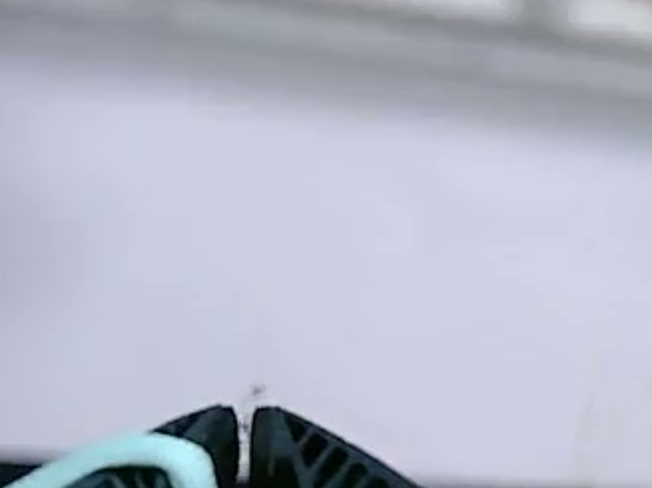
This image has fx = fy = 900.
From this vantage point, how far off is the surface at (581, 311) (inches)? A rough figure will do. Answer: around 20 in
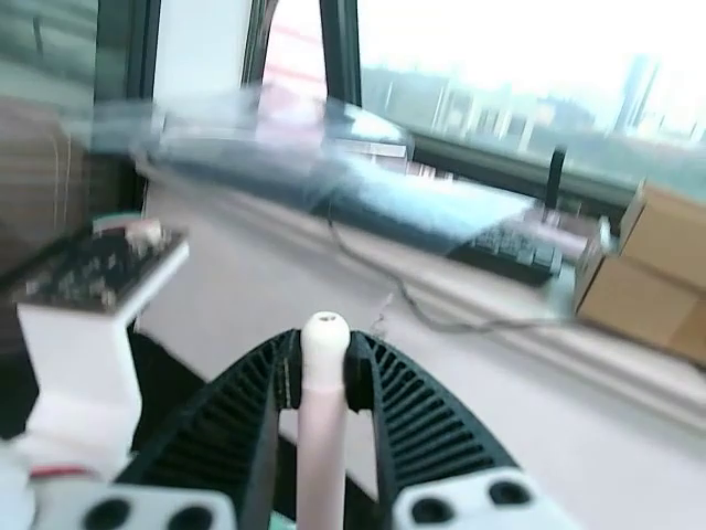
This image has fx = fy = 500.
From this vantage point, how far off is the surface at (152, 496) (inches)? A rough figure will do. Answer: around 3 in
